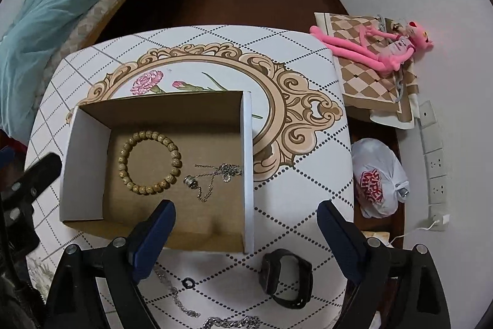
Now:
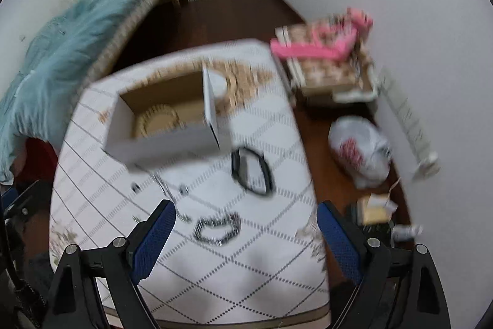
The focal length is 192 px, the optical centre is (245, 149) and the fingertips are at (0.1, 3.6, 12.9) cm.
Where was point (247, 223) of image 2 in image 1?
[267, 325]
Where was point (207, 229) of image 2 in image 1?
[218, 327]
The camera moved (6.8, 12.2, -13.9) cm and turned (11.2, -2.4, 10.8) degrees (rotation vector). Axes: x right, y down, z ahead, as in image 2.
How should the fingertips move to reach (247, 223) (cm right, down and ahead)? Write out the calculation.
In image 1: (267, 325)
Lens distortion: too large to triangulate
Depth by eye ≈ 24.6 cm
Right of the camera ≈ 0.2 cm
Down from the camera ≈ 10.0 cm
Offset = (right, down, depth) - fingertips = (0.2, 10.0, 24.6) - (0.1, 3.6, 12.9) = (0.1, 6.4, 11.7) cm
Between the fingers? no
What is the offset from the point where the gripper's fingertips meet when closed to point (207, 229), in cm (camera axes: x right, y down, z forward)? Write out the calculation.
In image 1: (218, 327)
Lens distortion: too large to triangulate
Depth by eye ≈ 24.5 cm
Right of the camera ≈ -5.2 cm
Down from the camera ≈ 11.0 cm
Offset = (right, down, depth) - fingertips = (-5.2, 11.0, 24.5) - (0.1, 3.6, 12.9) = (-5.3, 7.4, 11.6) cm
Between the fingers? no
